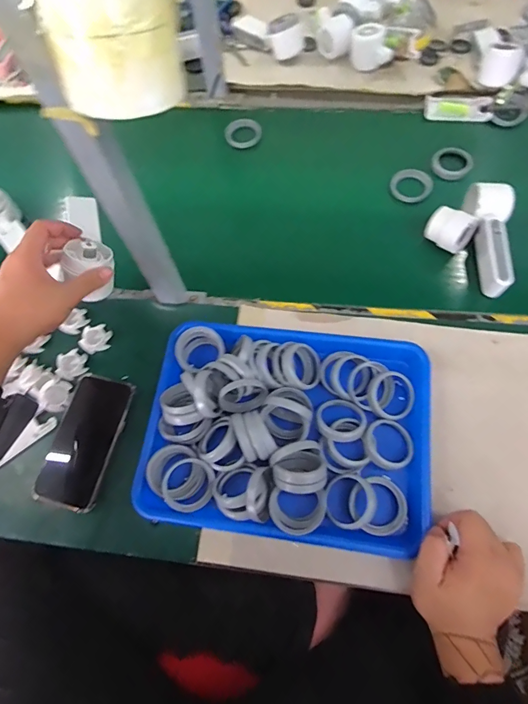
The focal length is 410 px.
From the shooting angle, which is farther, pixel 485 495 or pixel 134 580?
pixel 134 580

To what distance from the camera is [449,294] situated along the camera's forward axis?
65.7cm

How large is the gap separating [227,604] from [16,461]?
352 millimetres

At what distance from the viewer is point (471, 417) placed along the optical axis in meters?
0.535

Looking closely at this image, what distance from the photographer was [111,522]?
0.509 m

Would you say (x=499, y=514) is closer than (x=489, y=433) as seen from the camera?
Yes

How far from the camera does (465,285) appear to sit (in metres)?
0.641

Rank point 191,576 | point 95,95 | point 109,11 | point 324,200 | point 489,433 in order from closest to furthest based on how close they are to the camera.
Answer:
1. point 109,11
2. point 95,95
3. point 489,433
4. point 191,576
5. point 324,200

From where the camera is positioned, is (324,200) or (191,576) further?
(324,200)

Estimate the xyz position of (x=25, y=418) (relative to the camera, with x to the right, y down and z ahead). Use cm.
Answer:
(-25.7, 7.1, 43.9)

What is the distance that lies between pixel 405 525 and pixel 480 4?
1.124 metres

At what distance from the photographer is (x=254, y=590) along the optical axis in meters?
0.578

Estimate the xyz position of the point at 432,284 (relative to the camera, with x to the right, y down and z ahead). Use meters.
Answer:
(0.279, -0.112, 0.676)

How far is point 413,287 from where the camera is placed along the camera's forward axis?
0.693m

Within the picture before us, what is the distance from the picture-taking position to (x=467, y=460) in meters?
0.516

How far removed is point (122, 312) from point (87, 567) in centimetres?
35.5

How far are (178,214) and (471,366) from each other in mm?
561

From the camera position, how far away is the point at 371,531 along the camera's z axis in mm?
453

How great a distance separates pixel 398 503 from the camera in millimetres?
457

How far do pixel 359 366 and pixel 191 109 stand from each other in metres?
0.595

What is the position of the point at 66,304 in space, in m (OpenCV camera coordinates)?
(-0.221, -0.053, 0.455)

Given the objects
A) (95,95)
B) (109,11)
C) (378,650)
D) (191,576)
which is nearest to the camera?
(109,11)

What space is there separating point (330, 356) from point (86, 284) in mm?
312
